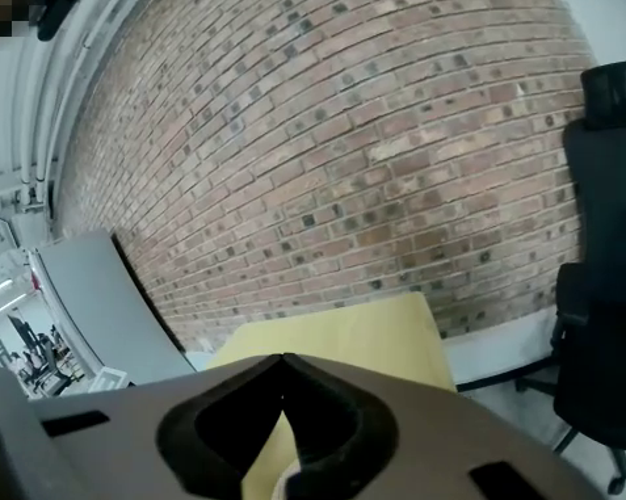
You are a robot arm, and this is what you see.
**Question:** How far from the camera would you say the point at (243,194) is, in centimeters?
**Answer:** The point at (243,194) sits about 68.6 centimeters away.

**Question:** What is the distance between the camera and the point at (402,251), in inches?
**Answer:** 25.0 inches, roughly.

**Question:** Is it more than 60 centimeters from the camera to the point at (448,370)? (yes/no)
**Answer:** No

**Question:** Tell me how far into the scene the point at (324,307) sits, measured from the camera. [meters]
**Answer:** Looks like 0.790 meters.

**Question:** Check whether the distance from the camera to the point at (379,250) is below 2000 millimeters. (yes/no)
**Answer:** Yes

